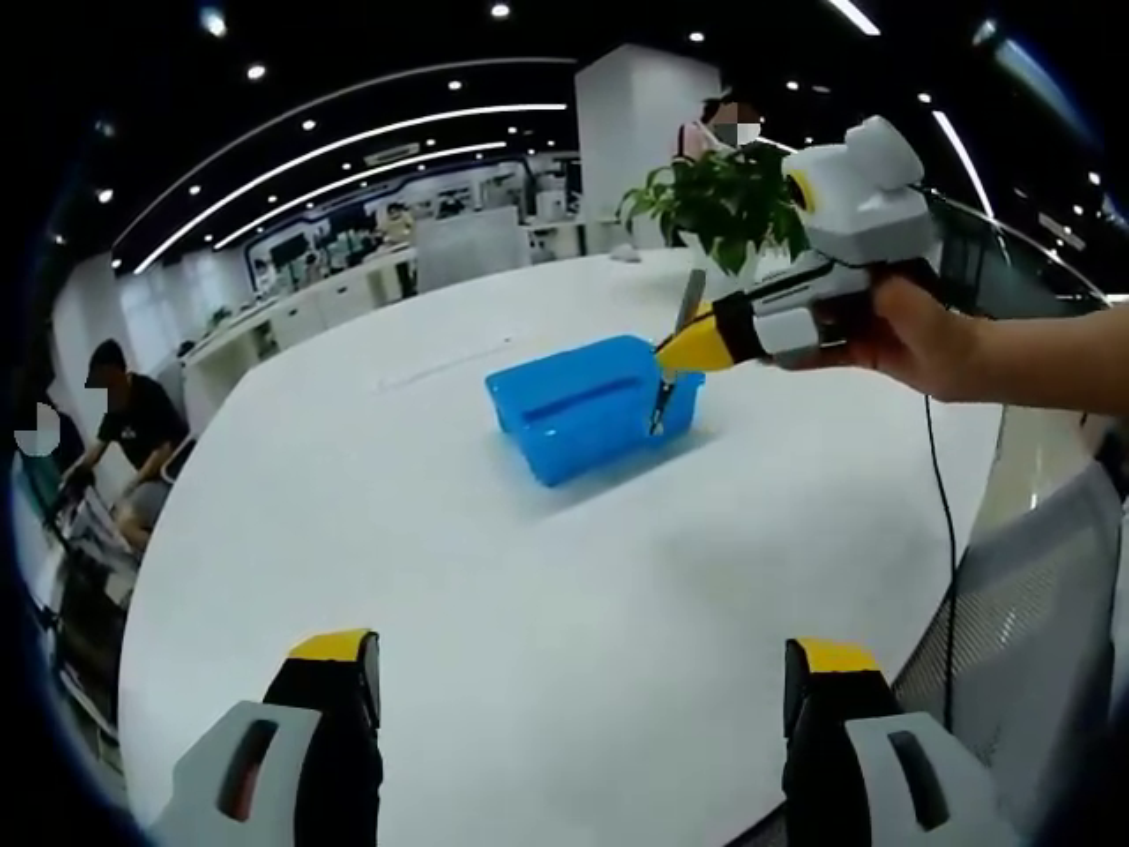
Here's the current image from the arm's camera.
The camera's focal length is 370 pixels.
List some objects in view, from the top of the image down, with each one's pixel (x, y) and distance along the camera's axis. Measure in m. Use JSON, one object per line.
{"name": "green potted plant", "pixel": [729, 207], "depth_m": 0.463}
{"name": "gray mesh chair", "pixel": [450, 251], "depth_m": 1.312}
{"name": "blue plastic basket", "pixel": [570, 413], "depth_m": 0.367}

